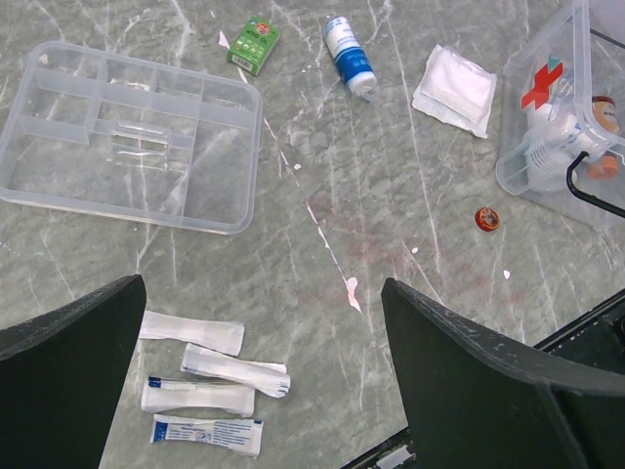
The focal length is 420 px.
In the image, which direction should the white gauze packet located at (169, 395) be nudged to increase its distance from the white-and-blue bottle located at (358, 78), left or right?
left
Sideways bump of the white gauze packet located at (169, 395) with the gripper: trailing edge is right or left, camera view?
right
